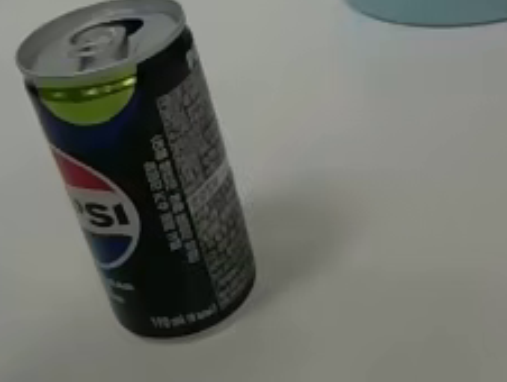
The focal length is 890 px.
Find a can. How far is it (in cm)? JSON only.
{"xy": [126, 111], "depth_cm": 24.9}
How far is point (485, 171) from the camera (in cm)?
34.0
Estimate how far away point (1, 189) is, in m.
0.402
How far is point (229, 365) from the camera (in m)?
0.280
